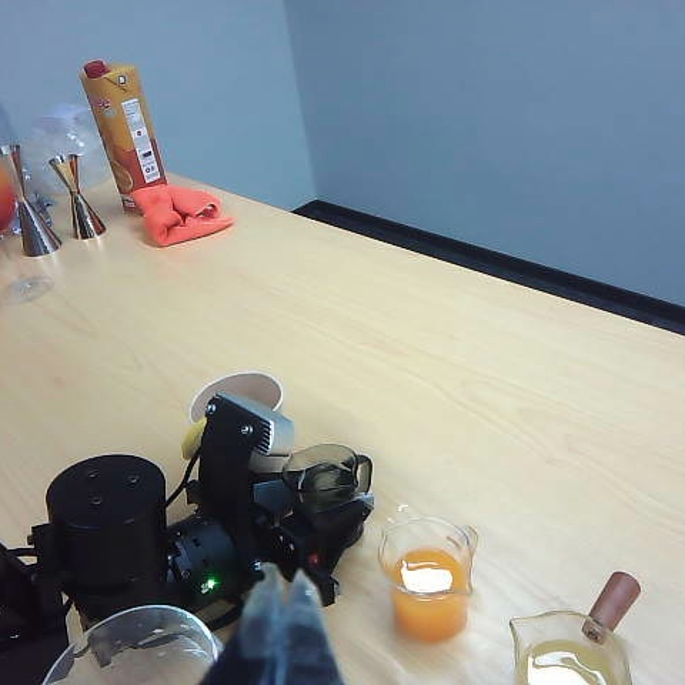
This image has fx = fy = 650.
what is distance of the measuring cup at (324, 475) to the camera
About 19.2 in

